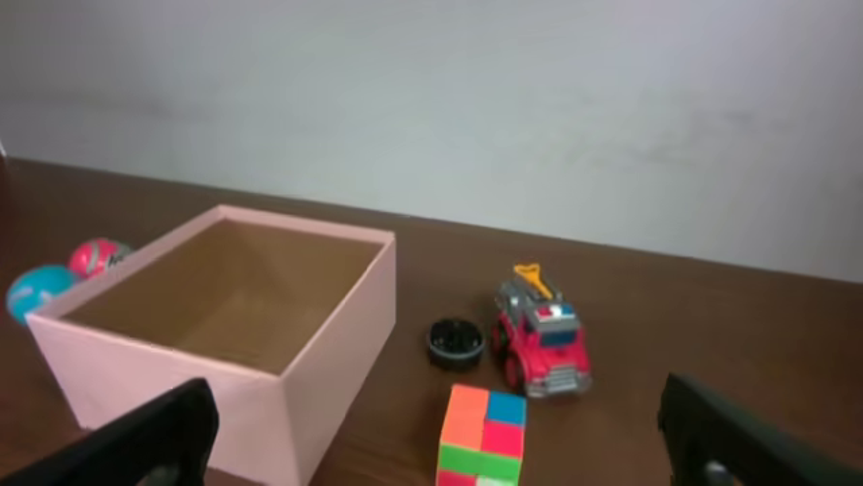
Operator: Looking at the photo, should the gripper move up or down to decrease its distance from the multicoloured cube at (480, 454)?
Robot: down
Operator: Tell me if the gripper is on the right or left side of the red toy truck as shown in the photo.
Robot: left
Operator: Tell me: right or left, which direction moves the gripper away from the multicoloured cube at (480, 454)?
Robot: left
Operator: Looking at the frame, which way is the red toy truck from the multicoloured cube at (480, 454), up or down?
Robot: up
